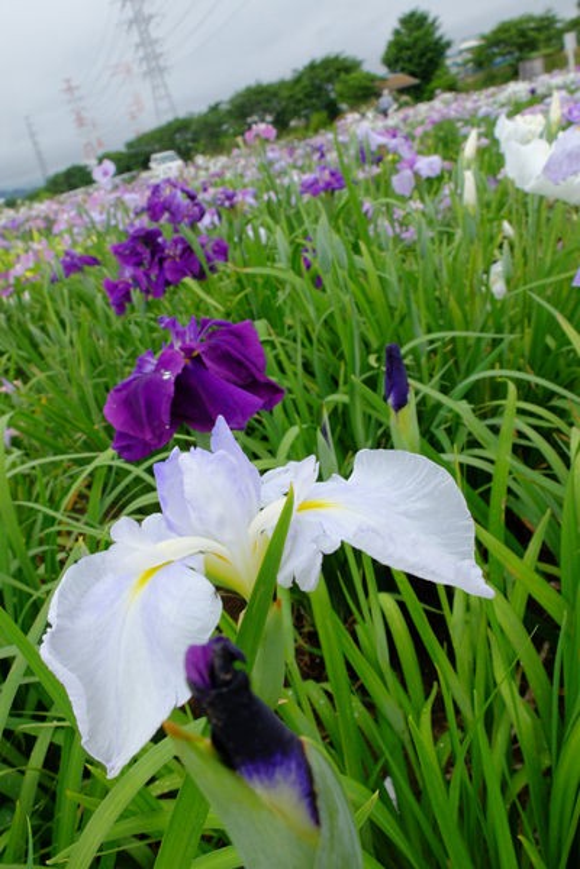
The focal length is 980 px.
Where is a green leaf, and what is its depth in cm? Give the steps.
Position in the image: (264, 587)
Opposite edges: (248, 669), (292, 490)
Apparent size = sqrt((292 - 248)^2 + (669 - 490)^2) = 184 px
True size: about 5.3 cm
Depth = focal length * true size / apparent size = 980 * 5.3 / 184 = 28.2 cm
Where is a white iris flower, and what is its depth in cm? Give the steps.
Position in the image: (228, 549)
Opposite edges: (50, 662), (437, 467)
Apparent size = sqrt((437 - 50)^2 + (662 - 467)^2) = 433 px
True size: about 13.4 cm
Depth = focal length * true size / apparent size = 980 * 13.4 / 433 = 30.3 cm
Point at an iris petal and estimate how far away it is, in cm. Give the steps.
Position in the image: (128, 640)
Opposite edges: (108, 771), (154, 522)
Apparent size = sqrt((154 - 108)^2 + (771 - 522)^2) = 253 px
True size: about 7.3 cm
Depth = focal length * true size / apparent size = 980 * 7.3 / 253 = 28.3 cm
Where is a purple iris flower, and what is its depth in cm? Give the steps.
Position in the image: (248, 726)
Opposite edges: (193, 646), (316, 826)
Apparent size = sqrt((316 - 193)^2 + (826 - 646)^2) = 218 px
True size: about 4.9 cm
Depth = focal length * true size / apparent size = 980 * 4.9 / 218 = 22.0 cm
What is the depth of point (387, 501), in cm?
31.4
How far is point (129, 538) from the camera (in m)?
0.320
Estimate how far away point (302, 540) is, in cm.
30.8
